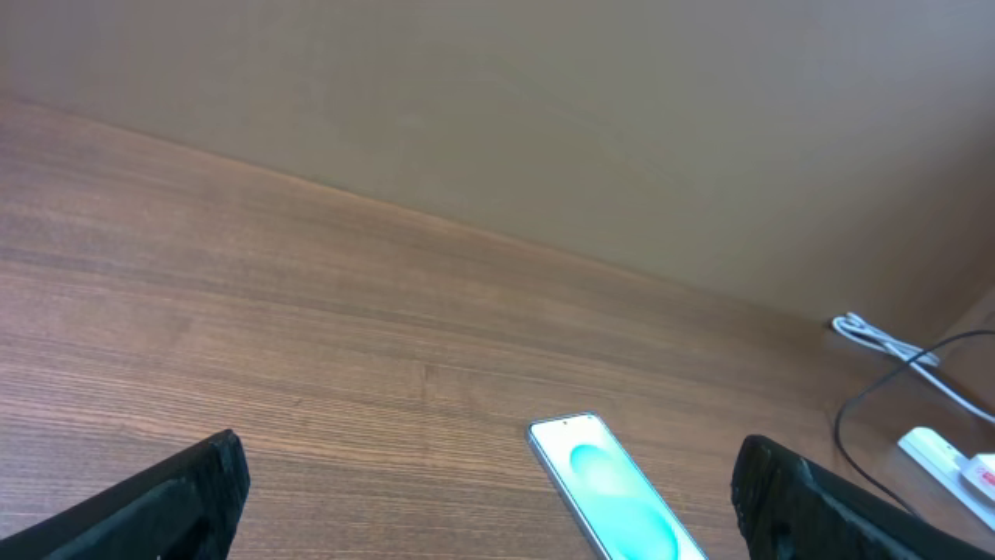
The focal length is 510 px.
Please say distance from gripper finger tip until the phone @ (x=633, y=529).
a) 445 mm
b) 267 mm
b
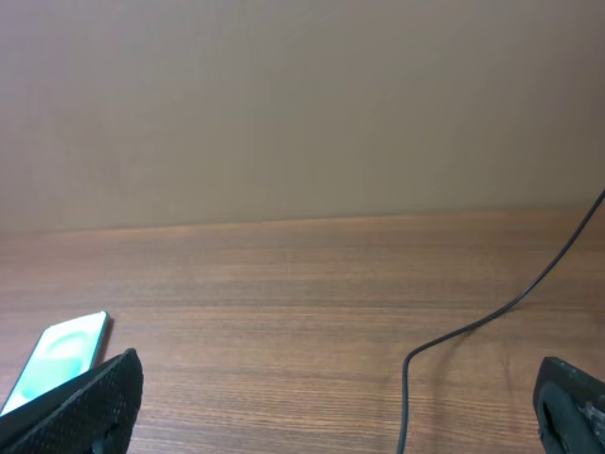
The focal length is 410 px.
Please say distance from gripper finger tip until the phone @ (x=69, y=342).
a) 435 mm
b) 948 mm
a
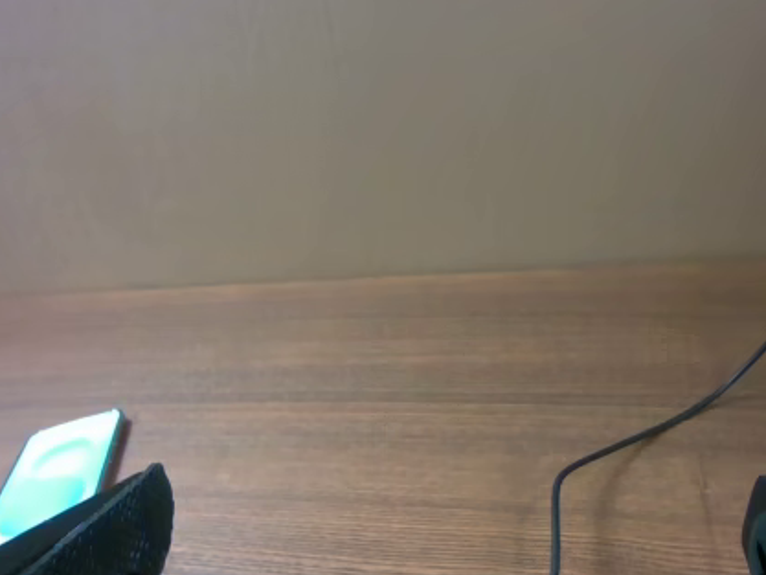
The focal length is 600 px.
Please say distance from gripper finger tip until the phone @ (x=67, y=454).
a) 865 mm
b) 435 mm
b
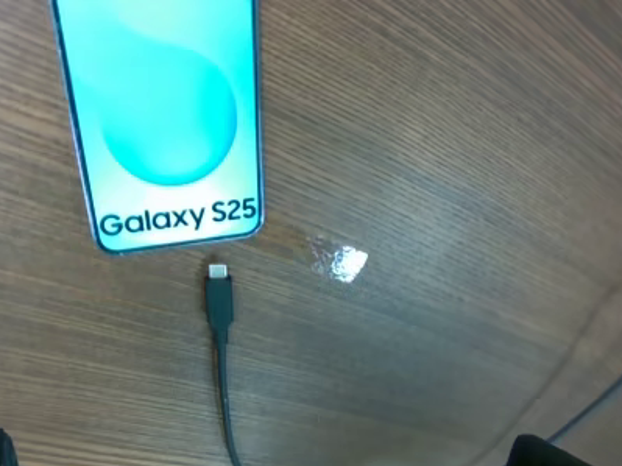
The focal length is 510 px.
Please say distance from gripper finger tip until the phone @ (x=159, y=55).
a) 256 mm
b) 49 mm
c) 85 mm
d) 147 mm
d
